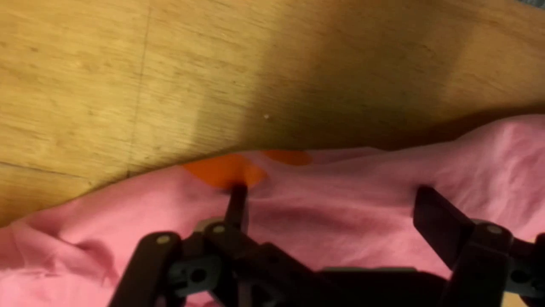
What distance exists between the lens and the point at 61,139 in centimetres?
15.9

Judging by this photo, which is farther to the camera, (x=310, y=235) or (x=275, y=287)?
(x=310, y=235)

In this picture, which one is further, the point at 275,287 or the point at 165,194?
the point at 165,194

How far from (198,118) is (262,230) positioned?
67 millimetres

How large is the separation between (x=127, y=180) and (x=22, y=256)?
0.202ft

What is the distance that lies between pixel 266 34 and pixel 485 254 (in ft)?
0.416

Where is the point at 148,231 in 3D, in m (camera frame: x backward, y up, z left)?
(-0.165, -0.040, 0.066)

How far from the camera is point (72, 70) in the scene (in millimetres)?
150

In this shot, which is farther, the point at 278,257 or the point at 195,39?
the point at 195,39

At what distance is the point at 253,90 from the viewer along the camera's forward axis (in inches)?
6.36

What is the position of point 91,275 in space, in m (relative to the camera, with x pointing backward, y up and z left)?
(-0.166, -0.064, 0.097)

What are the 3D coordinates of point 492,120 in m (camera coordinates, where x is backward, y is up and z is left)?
(-0.180, 0.020, -0.126)

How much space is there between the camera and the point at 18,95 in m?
0.151

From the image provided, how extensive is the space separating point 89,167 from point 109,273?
0.191 feet

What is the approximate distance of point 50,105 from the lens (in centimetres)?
15.4

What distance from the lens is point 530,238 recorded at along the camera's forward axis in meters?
0.172

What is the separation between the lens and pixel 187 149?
0.549ft

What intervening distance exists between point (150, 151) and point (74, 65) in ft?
0.175

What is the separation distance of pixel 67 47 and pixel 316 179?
0.135 metres

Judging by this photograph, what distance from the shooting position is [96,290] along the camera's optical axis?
0.560ft

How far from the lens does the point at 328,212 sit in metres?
0.165
